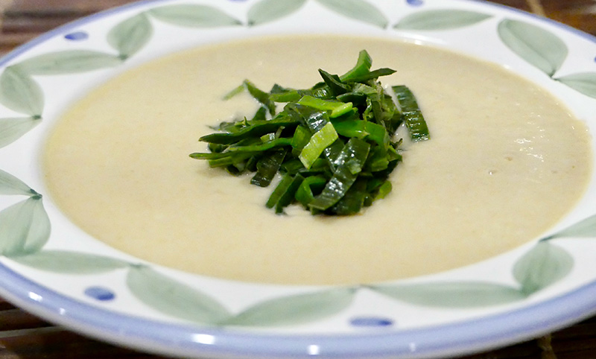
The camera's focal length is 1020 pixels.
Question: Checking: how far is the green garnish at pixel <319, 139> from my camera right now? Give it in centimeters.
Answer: 30cm

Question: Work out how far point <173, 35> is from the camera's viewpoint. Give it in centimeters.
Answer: 39cm

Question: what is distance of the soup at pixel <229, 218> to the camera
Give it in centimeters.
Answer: 29cm

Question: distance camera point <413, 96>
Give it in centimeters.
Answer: 35cm

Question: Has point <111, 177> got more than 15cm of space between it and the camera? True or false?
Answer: true

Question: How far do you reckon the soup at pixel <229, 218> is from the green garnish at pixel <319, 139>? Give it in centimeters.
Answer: 4cm

